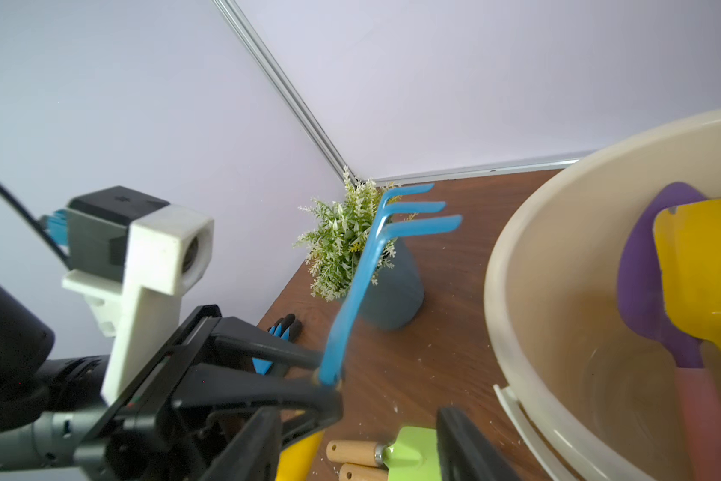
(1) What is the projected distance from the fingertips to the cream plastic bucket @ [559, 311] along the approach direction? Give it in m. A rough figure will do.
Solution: 0.12m.
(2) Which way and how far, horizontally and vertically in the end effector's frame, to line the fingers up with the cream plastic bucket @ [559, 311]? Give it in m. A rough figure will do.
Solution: Right 0.17m, down 0.05m.
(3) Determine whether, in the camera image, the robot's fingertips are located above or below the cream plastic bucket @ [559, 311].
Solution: Below.
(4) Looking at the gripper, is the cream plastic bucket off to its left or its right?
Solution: Right.
